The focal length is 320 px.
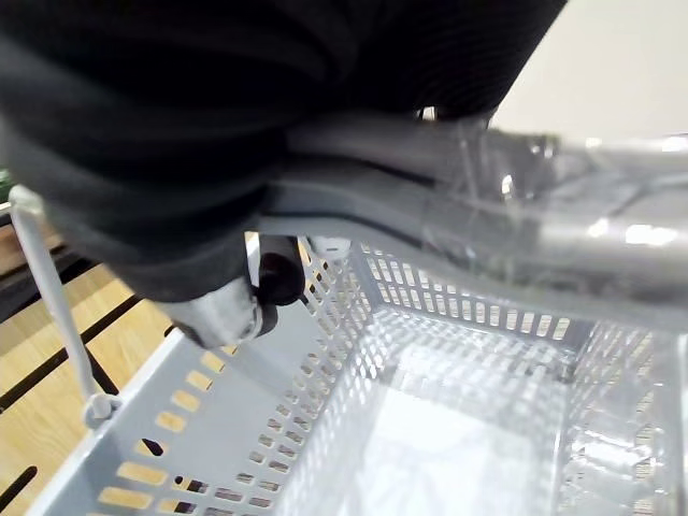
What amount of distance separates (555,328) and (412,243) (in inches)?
12.28

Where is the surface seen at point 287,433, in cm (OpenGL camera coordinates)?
(-4.3, -14.3, -28.2)

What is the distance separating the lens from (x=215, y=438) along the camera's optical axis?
21.3 cm

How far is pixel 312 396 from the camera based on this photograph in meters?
0.314

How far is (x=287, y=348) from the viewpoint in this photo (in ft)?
0.890

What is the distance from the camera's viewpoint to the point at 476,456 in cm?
28.9

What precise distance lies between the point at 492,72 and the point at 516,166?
0.025 m

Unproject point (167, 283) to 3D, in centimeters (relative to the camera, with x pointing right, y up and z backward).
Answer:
(-3.7, -0.3, -7.1)

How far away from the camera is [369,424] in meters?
0.322

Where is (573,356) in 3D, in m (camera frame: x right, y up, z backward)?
(0.225, -0.082, -0.307)

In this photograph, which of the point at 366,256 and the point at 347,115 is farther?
the point at 366,256

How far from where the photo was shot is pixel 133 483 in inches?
6.41

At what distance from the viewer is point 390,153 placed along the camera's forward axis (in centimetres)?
6.3

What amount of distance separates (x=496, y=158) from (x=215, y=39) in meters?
0.049

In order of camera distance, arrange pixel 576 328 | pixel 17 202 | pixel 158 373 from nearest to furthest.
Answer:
1. pixel 17 202
2. pixel 158 373
3. pixel 576 328

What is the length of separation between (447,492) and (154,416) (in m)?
0.247

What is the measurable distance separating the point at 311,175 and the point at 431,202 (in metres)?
0.025

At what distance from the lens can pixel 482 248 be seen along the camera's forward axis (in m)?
0.061

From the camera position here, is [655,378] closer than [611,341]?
Yes

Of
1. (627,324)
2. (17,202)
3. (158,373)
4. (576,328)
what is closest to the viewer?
(627,324)

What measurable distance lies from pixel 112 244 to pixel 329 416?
12.26 inches

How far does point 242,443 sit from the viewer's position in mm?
236

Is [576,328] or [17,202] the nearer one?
[17,202]
